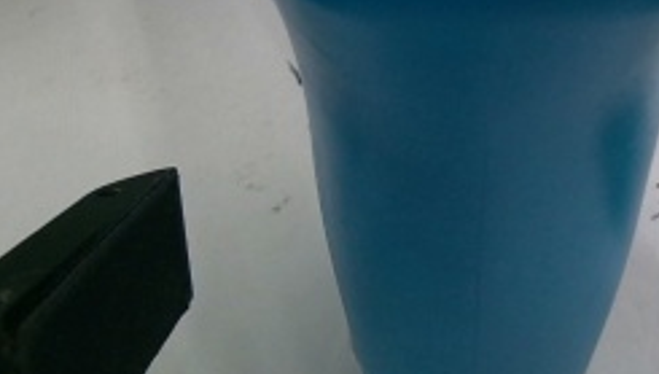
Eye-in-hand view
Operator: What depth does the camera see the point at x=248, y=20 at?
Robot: approximately 270 millimetres
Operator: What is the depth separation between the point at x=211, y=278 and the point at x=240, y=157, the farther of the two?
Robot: approximately 29 millimetres
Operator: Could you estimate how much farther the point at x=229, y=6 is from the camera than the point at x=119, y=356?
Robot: approximately 202 millimetres
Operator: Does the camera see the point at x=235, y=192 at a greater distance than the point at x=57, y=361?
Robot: yes
